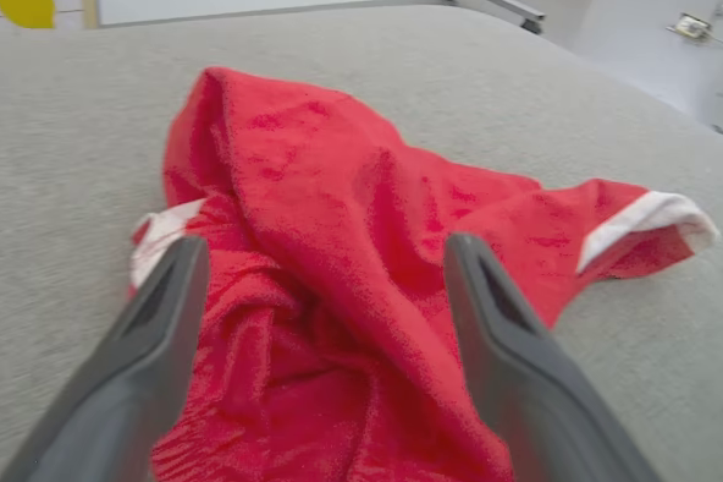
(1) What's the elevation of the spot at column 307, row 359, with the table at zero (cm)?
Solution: 2.9
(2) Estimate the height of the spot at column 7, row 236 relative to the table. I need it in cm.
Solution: 0.0
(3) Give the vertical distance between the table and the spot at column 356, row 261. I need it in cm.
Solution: 6.4
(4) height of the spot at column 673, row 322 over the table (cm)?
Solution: 0.0
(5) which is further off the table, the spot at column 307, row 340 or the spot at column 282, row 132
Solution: spot at column 282, row 132
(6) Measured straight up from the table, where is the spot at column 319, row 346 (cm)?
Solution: 3.3
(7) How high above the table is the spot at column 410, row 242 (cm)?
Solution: 5.0
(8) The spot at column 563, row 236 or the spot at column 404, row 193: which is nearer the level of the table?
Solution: spot at column 563, row 236
